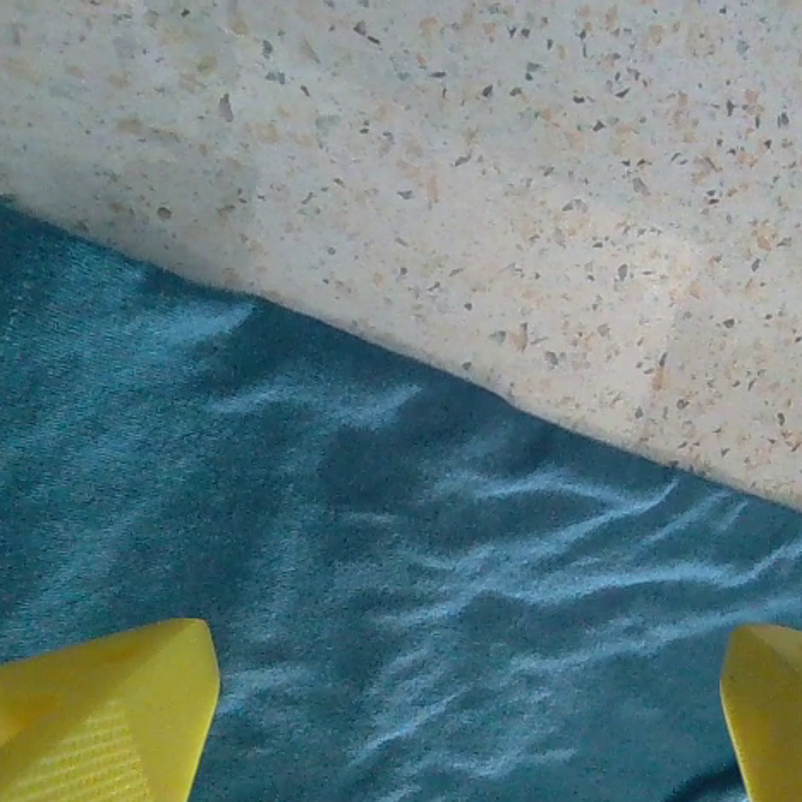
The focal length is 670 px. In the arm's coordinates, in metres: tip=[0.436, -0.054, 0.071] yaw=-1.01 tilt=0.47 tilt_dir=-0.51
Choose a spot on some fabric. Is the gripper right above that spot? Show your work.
Fabric: at (471, 608)
Going straight down, the gripper lands at: (360, 508)
Error right in the picture ≈ 0.027 m
Error up in the picture ≈ -0.031 m
Picture right, in the arm's axes = (cos(yaw), sin(yaw)) = (cos(-1.01), sin(-1.01)) = (0.532, -0.847)
Picture up, in the arm's axes = (-sin(yaw), cos(yaw)) = (0.847, 0.532)
Move = error right · picture right + error up · picture up = 0.027 · (0.532, -0.847) + (-0.031) · (0.847, 0.532) = (-0.012, -0.039) m
Goal = tip + move = (0.436, -0.054) + (-0.012, -0.039) = (0.424, -0.093) m
Distance to move = √((-0.012)² + (-0.039)²) = 0.041 m
Lined up (within 0.02 m)? 0.041 ≥ 0.02, so no
